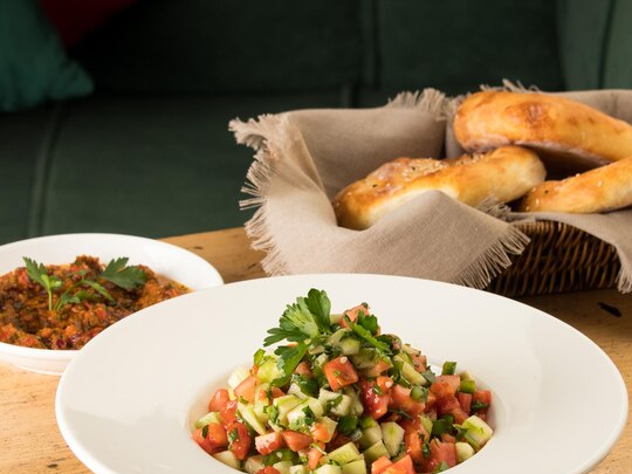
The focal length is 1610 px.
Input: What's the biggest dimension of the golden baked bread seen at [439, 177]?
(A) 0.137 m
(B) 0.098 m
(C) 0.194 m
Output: A
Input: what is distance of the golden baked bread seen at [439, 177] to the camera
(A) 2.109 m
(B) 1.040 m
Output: B
